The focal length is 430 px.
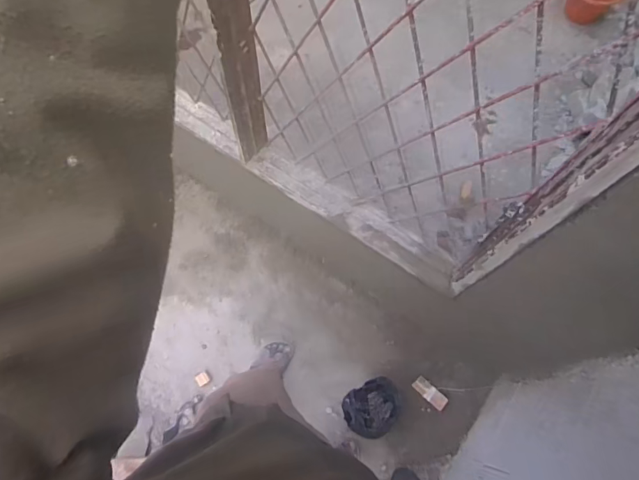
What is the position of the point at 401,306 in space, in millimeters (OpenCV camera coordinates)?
(315, 255, 1661)

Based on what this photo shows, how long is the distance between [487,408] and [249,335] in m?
0.856

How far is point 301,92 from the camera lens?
1.071 m

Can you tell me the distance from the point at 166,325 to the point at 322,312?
57.8cm

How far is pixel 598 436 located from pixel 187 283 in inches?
52.97

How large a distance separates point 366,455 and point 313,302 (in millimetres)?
558

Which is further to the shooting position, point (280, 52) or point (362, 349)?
point (362, 349)

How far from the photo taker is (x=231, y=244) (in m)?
1.741

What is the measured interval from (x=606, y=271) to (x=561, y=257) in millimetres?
137

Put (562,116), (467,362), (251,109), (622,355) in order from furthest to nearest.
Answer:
1. (562,116)
2. (467,362)
3. (251,109)
4. (622,355)

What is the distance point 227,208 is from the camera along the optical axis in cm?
178.4

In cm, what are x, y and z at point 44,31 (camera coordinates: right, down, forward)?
(-5.6, -4.2, 8.8)

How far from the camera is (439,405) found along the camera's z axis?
1.530 meters

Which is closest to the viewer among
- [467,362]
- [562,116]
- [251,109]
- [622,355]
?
[622,355]

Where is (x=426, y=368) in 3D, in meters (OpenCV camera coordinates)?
(0.381, 0.458, 1.552)

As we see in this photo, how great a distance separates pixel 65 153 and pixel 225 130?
1.396 m

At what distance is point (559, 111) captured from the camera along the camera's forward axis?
2133 millimetres

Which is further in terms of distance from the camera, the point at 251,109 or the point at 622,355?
the point at 251,109

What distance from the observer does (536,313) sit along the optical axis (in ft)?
4.077

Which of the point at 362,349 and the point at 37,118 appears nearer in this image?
the point at 37,118

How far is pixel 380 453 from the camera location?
1.479 m

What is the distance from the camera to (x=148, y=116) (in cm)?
10.5

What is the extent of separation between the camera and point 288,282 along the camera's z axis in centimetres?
167.1
